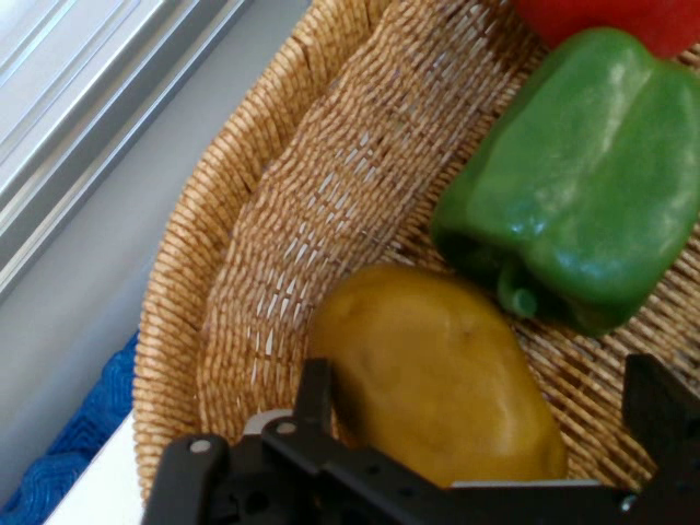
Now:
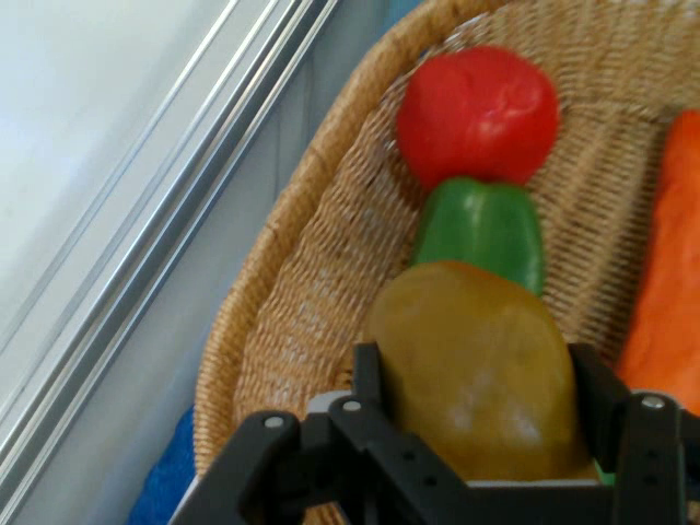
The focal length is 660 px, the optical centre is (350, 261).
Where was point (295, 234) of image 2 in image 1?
[335, 65]
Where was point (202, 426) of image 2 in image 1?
[156, 328]
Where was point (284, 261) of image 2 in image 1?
[313, 105]
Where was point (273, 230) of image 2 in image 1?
[304, 46]
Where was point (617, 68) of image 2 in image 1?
out of view
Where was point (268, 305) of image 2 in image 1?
[278, 169]
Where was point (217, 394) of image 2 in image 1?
[185, 285]
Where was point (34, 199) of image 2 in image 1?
out of view
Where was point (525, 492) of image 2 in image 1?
on the gripper
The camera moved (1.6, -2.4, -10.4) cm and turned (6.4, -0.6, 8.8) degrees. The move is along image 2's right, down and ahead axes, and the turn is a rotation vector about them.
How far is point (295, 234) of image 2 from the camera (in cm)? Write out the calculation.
Same point in image 1: (335, 65)
Lens distortion: small
With the camera's turn undone = (335, 65) rotated by (-6.4, 0.6, -8.8) degrees = (319, 147)
Disparity in y = 147 - 234 = -87 px
Pixels from centre = 147 - 261 = -114 px
Depth = (focal length * move down - pixels from centre * move ahead) / disparity = (660 * (-2.4) - (-114) * (-10.4)) / (-87) = (-1584 - 1185.6) / (-87) = -2769.6 / (-87) = 31.8 cm
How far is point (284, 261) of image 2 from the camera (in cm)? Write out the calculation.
Same point in image 1: (313, 105)
Lens distortion: small
With the camera's turn undone = (313, 105) rotated by (-6.4, 0.6, -8.8) degrees = (303, 188)
Disparity in y = 188 - 261 = -73 px
Pixels from centre = 188 - 261 = -73 px
Depth = (focal length * move down - pixels from centre * move ahead) / disparity = (660 * (-2.4) - (-73) * (-10.4)) / (-73) = (-1584 - 759.2) / (-73) = -2343.2 / (-73) = 32.1 cm
